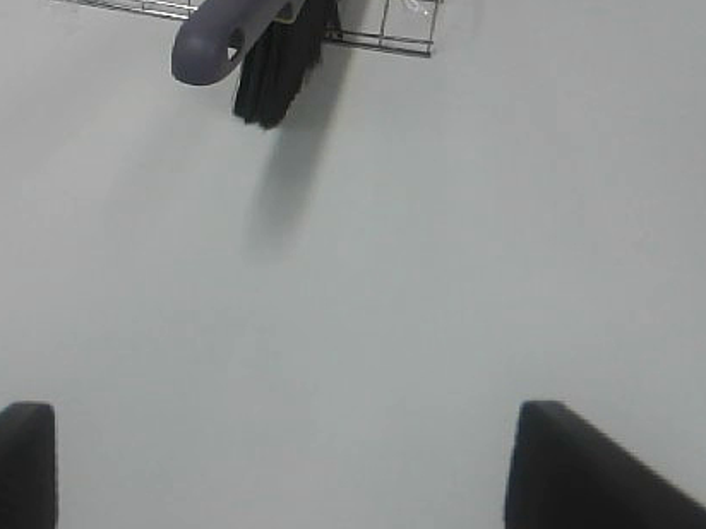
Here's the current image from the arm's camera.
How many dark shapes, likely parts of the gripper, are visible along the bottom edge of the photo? Two
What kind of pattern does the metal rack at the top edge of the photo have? An open wire grid
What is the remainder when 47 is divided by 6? Five
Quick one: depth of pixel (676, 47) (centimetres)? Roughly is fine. I'd estimate 68 centimetres.
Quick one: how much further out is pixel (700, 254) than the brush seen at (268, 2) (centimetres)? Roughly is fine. Around 9 centimetres deeper.
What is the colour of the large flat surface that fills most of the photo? The surface is a pale grey.
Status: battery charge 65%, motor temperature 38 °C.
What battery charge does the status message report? The reported battery charge is 65%.
